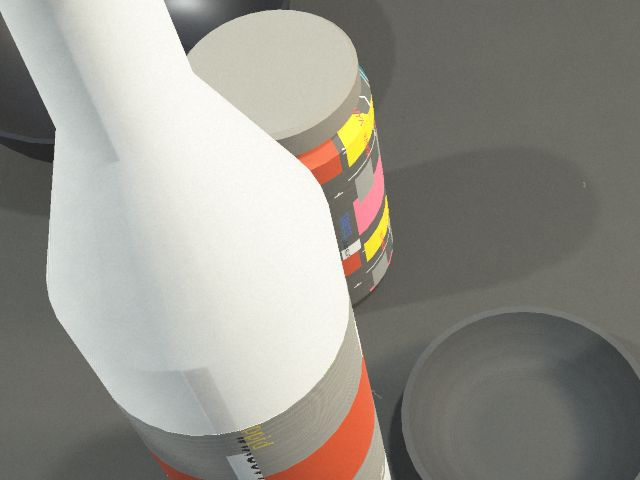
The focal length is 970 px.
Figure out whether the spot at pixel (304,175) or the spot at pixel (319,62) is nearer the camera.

the spot at pixel (304,175)

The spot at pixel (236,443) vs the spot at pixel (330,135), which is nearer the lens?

the spot at pixel (236,443)

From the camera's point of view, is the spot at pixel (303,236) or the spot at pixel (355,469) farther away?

the spot at pixel (355,469)

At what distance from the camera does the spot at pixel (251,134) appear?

22.7 cm

